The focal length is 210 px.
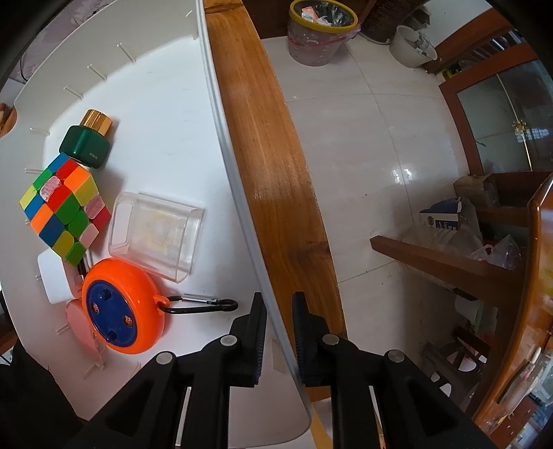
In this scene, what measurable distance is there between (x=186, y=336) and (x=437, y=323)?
145.0 cm

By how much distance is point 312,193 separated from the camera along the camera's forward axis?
5.86 inches

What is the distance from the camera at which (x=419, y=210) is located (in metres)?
0.877

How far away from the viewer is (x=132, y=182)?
0.129 m

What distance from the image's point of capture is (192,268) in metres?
0.142

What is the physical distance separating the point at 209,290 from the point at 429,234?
0.885 metres

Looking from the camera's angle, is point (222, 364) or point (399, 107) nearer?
point (222, 364)

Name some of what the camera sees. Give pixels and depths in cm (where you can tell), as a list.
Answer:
- cube (64, 203)
- green bottle (86, 141)
- orange reel (123, 307): 10.9 cm
- clear case (156, 231)

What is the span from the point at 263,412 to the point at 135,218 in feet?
0.655

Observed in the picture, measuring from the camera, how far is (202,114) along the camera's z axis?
124mm

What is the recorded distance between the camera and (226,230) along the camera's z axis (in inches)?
5.48

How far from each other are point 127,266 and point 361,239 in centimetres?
87.7

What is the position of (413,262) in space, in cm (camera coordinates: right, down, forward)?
(44.0, 6.2, 60.3)

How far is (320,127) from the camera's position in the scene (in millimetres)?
777

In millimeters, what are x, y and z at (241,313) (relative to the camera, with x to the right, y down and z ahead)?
(-29, 52, 150)

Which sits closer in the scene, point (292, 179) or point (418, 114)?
point (292, 179)

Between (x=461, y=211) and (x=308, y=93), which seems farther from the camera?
(x=308, y=93)

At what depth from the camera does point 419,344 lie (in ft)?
3.364
